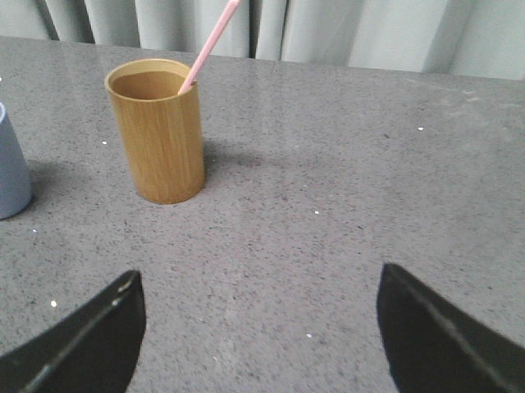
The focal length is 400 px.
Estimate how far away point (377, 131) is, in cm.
54.9
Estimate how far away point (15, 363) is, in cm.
7.0
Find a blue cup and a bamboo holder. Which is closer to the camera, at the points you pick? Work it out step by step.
Blue cup: at (15, 183), depth ≈ 39.8 cm
Bamboo holder: at (157, 119), depth ≈ 35.6 cm
Compare the depths: 35.6 < 39.8
Closer to the camera: bamboo holder
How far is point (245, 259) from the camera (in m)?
0.39
